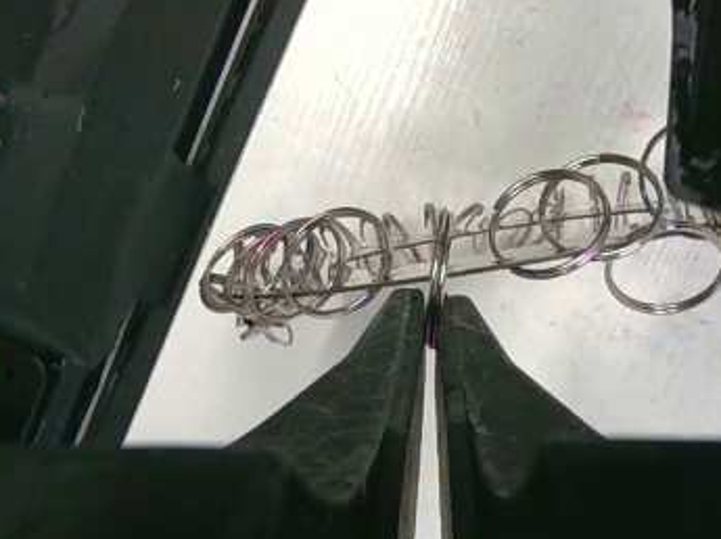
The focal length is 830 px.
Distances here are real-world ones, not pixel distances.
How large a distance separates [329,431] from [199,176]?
0.246 meters

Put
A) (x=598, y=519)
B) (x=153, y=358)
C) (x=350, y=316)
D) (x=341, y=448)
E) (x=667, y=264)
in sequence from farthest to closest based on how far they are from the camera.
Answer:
(x=153, y=358) → (x=350, y=316) → (x=667, y=264) → (x=341, y=448) → (x=598, y=519)

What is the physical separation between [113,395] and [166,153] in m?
0.097

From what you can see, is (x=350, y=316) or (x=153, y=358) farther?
(x=153, y=358)

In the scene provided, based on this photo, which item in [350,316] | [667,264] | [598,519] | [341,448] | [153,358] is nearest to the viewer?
[598,519]

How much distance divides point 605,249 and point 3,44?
0.240 m

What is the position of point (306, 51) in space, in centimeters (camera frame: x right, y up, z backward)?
(-2.0, 8.0, -30.1)

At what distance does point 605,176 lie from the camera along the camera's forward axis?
28.1cm

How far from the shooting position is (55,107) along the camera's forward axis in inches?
12.69

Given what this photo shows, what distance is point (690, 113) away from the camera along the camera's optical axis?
0.359 ft

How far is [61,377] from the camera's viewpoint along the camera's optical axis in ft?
1.091

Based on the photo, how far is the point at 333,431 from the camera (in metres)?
0.086

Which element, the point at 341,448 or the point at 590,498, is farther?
the point at 341,448

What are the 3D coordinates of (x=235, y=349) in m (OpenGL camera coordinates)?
(-0.046, -0.030, -0.318)

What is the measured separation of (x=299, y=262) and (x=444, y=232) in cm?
5.5

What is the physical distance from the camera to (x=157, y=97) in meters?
0.315

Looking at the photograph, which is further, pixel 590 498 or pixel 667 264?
pixel 667 264

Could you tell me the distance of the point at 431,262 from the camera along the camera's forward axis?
288 millimetres

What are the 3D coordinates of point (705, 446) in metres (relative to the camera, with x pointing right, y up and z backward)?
(0.014, -0.007, -0.034)

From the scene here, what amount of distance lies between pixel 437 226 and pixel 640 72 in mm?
90

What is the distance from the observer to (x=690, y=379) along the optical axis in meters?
0.283

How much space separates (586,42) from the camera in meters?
0.279
